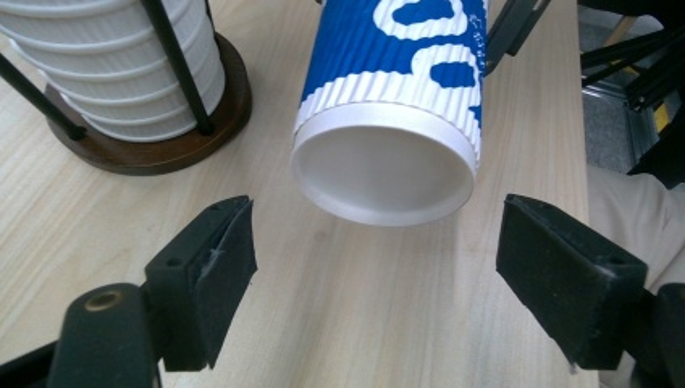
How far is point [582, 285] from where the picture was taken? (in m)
about 0.064 m

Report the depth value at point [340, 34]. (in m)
about 0.106 m

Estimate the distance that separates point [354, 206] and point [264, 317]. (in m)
about 0.077 m

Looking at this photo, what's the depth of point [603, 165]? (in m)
about 1.047 m

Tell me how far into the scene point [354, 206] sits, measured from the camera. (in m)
about 0.125 m

